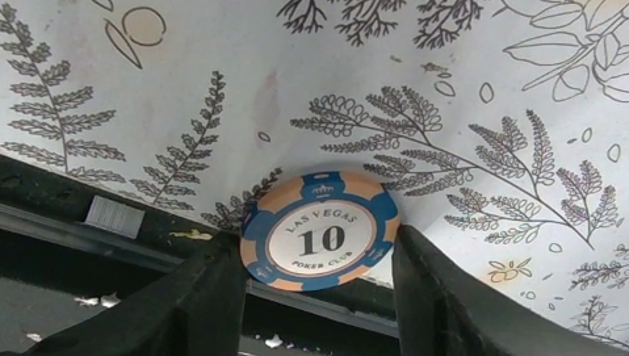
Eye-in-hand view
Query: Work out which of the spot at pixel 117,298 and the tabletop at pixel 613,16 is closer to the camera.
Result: The tabletop at pixel 613,16
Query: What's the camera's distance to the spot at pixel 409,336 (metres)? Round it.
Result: 0.12 meters
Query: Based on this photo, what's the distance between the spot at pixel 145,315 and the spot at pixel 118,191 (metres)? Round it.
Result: 0.04 meters
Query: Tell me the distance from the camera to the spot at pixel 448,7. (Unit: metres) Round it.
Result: 0.11 meters
